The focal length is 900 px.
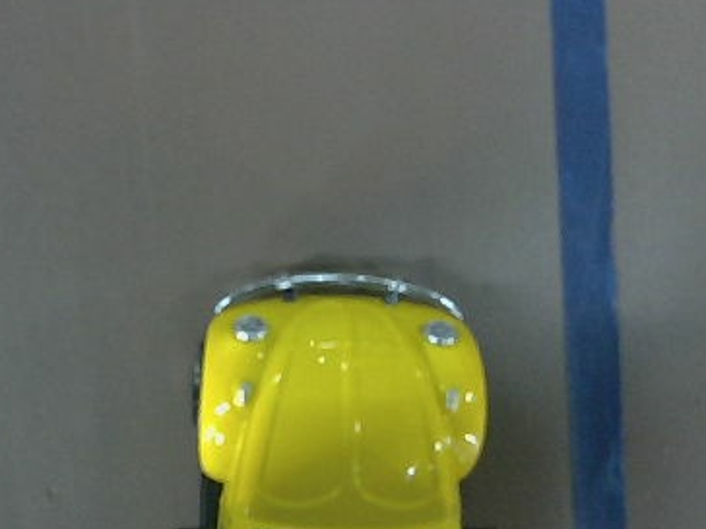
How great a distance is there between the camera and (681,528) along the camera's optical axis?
0.177 meters

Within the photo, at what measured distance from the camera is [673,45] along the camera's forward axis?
0.557 feet

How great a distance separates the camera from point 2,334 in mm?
156

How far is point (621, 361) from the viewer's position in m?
0.173

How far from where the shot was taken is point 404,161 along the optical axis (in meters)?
0.164

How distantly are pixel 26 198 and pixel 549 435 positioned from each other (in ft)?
0.346

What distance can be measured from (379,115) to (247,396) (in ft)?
0.187

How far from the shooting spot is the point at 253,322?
145 mm

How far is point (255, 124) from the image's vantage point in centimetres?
16.0

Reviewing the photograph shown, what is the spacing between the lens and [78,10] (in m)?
0.154

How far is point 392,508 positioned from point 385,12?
0.086 meters

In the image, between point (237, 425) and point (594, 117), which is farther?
point (594, 117)

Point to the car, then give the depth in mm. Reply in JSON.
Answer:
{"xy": [342, 510], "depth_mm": 133}

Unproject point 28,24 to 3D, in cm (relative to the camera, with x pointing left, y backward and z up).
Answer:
(5.7, -15.3, 4.2)

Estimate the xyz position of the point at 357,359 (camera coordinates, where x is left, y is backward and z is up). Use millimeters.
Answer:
(-1, -142, -15)

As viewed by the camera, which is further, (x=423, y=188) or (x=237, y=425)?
(x=423, y=188)

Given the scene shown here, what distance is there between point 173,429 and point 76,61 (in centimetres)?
6.9

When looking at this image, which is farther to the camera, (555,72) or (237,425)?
(555,72)
